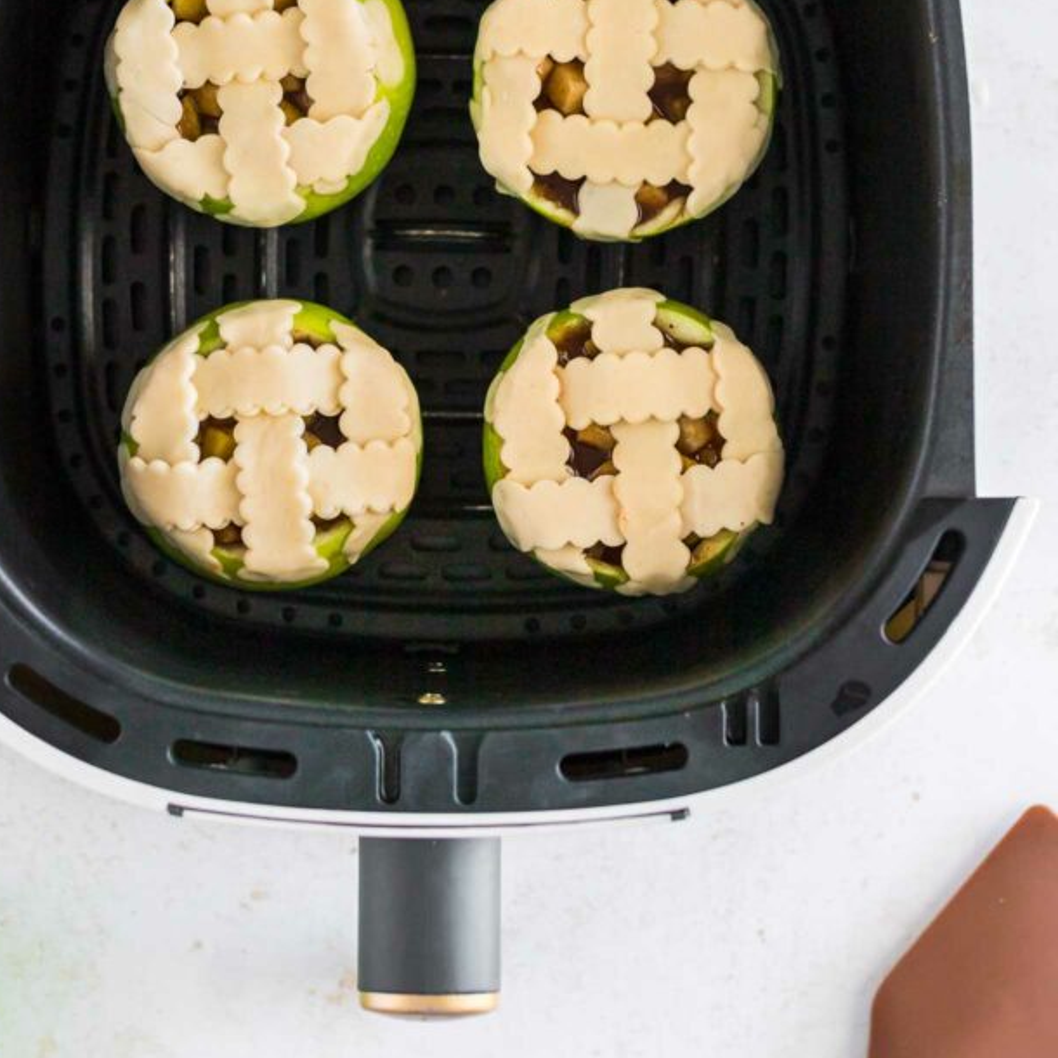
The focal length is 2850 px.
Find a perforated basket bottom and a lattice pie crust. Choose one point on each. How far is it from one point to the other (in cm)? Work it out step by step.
Perforated basket bottom: at (439, 215), depth ~ 70.6 cm
Lattice pie crust: at (623, 85), depth ~ 67.4 cm
Difference in the image plane ~ 5.3 cm
Depth difference = 70.6 - 67.4 = 3.2 cm
Distance = sqrt(difference in the image plane**2 + depth difference**2) = sqrt(5.3**2 + 3.2**2) = 6.2 cm
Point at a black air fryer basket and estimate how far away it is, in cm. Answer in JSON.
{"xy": [427, 248], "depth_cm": 70.5}
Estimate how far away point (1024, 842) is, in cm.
69.4
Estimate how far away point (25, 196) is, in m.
0.69
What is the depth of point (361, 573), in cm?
70.0
